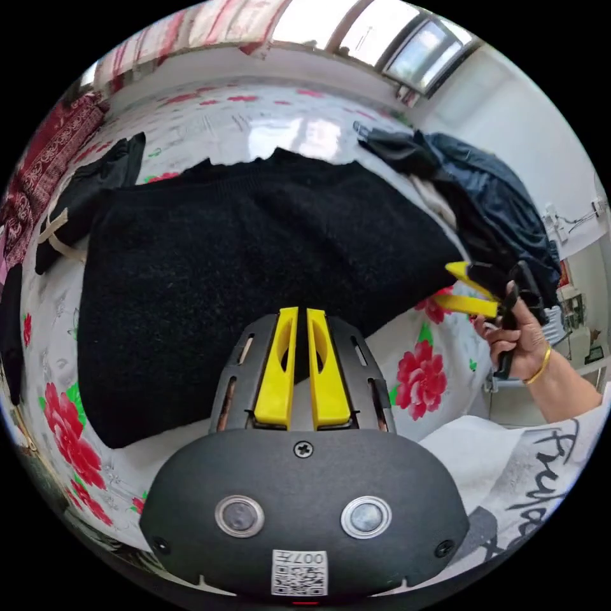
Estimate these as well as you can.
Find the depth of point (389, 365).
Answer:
Seen from the camera, point (389, 365) lies at a depth of 8.1 in.
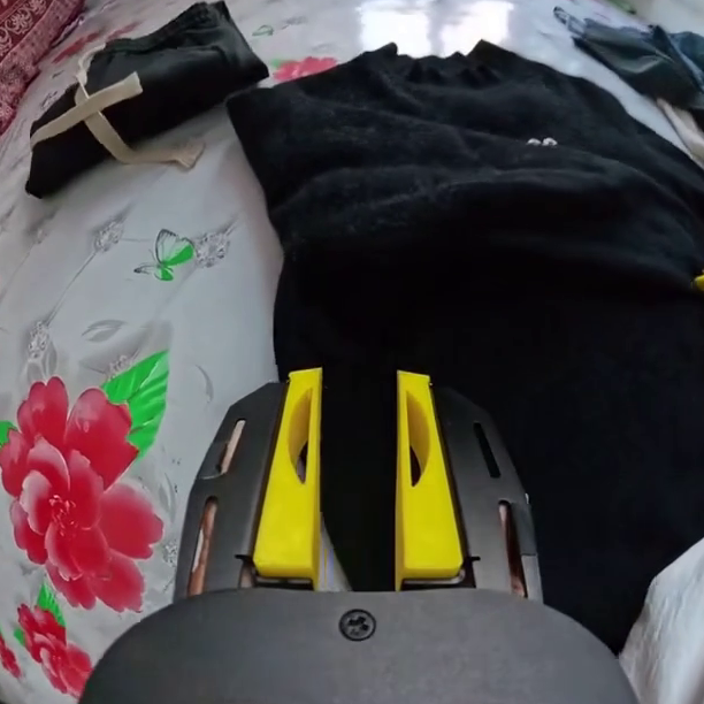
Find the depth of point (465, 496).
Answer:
Seen from the camera, point (465, 496) lies at a depth of 2.8 in.
